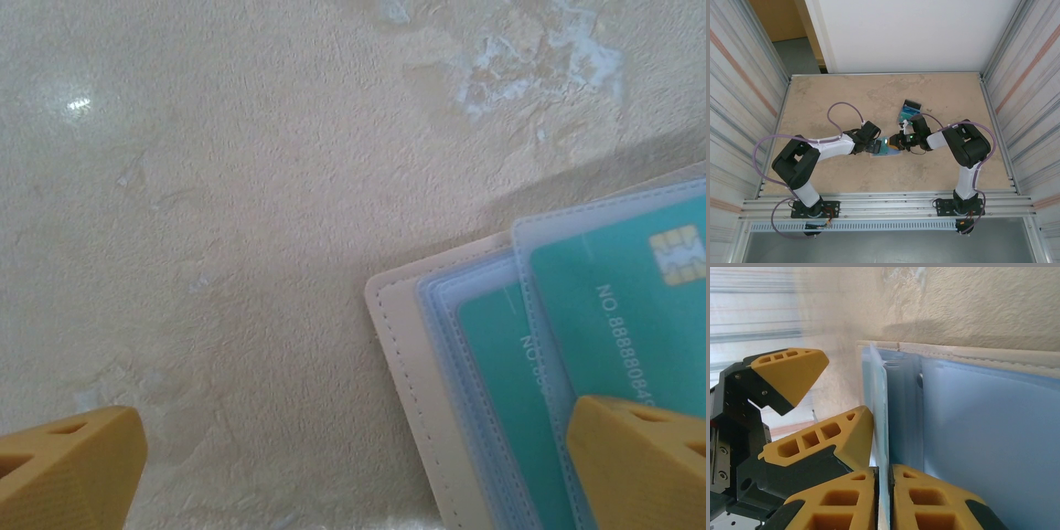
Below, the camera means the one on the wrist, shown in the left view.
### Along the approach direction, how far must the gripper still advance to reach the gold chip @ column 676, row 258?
0.008 m

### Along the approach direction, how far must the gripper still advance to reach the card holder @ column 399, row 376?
0.015 m

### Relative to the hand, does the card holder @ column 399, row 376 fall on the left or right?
Right

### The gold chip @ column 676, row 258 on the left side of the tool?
No

